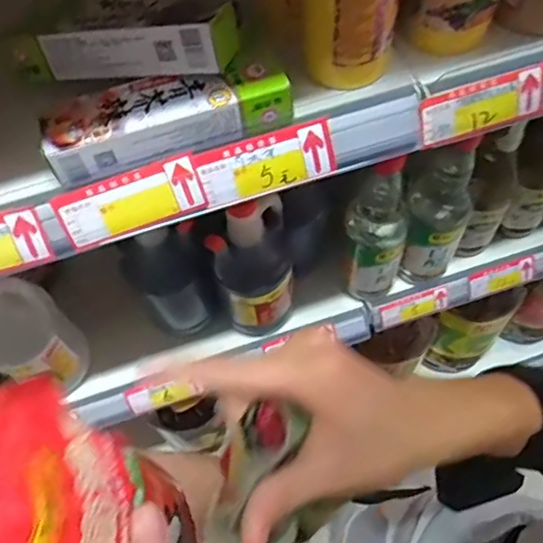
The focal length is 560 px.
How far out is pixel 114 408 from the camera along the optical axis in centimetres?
65.1

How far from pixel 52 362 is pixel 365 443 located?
0.39 meters

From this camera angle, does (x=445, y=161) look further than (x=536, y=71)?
Yes

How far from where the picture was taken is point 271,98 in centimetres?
33.4

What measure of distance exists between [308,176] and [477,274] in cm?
40.7

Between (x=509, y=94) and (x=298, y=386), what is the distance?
25.1 cm

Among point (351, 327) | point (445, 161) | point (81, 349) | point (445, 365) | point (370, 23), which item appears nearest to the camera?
point (370, 23)

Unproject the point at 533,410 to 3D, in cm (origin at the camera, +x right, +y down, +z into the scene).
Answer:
(17.1, 9.1, 36.4)

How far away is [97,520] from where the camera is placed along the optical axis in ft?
0.64

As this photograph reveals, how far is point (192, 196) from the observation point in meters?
0.35

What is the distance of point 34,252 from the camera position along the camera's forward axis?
347mm

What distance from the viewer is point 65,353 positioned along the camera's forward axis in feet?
1.92

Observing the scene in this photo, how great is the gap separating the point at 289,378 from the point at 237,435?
40 millimetres

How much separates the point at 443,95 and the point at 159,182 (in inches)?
7.68

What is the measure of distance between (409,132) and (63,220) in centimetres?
23.1

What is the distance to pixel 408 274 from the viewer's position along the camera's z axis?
0.67m

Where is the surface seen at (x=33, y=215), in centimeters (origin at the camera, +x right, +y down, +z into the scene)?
(-14.4, -3.4, 33.8)

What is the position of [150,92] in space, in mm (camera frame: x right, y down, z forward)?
(-73, -107, 335)

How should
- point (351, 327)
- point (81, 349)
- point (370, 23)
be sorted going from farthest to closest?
point (351, 327) → point (81, 349) → point (370, 23)

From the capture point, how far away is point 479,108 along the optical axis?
380 mm

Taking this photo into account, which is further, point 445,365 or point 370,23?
point 445,365

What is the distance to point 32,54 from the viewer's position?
0.35 meters

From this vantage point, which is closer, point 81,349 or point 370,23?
point 370,23
